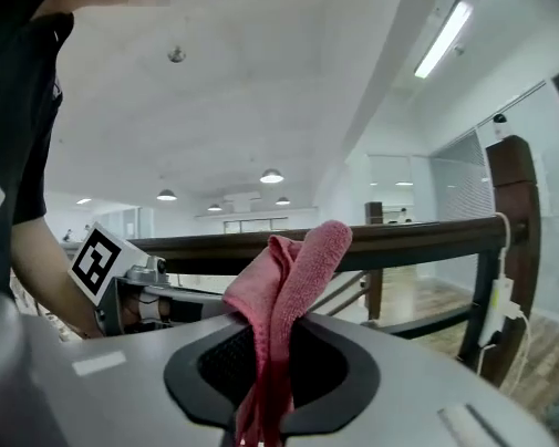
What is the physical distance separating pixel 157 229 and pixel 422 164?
7.59 meters

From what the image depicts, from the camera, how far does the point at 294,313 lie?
95mm

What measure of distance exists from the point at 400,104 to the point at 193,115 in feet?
12.60

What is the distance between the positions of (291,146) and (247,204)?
274.5cm

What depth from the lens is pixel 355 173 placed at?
2520 mm

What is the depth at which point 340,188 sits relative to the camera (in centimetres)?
327.7

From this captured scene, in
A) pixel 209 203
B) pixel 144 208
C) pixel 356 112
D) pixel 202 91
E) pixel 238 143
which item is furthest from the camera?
pixel 209 203

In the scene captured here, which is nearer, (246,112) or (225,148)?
(246,112)

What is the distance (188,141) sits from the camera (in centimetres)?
354.1

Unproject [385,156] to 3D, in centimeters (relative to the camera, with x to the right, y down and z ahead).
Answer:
(179.4, -114.8, 245.3)

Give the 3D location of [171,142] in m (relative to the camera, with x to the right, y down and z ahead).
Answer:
(-2.623, -1.996, 3.428)

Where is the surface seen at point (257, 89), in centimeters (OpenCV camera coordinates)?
(-37.9, -232.4, 243.6)

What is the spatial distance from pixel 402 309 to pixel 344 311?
2.466 ft

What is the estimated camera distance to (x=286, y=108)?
2953mm

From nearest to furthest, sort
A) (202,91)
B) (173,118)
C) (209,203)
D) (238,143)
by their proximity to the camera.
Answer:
(202,91) → (173,118) → (238,143) → (209,203)

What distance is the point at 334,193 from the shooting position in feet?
12.39

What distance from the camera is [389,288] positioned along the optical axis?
226.1cm

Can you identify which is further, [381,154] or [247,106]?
[247,106]

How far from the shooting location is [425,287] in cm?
198.0

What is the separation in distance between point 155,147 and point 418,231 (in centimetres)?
504.1

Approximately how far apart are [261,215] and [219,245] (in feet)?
23.38

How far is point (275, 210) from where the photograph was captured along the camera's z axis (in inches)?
283.52

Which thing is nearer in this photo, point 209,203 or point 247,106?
point 247,106
